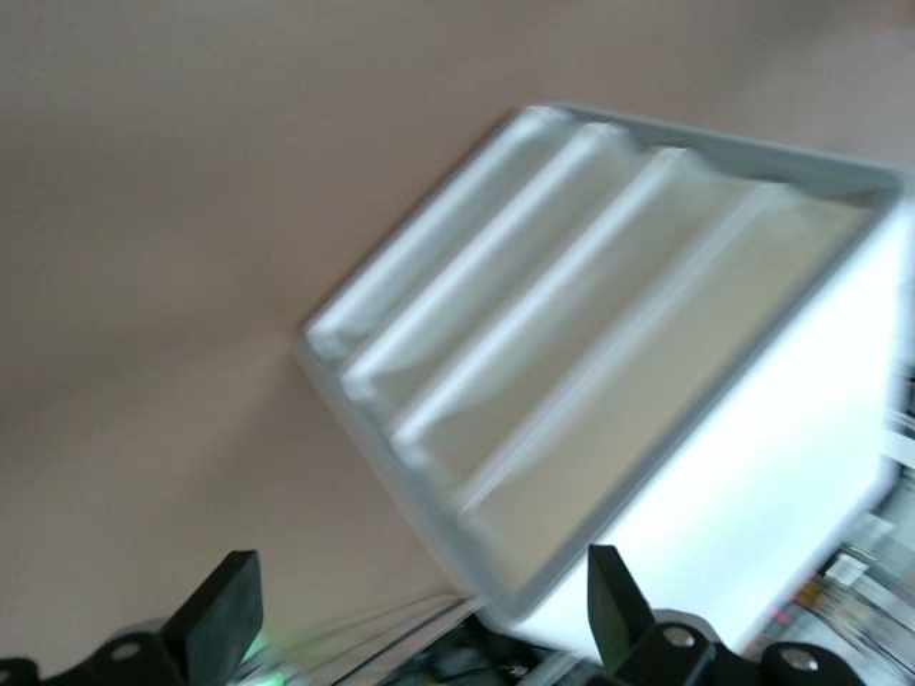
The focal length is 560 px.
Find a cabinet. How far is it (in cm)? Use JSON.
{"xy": [772, 428], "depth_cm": 29.9}
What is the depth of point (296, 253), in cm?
40.6
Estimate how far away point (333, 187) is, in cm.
39.8
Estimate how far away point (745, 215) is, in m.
0.30
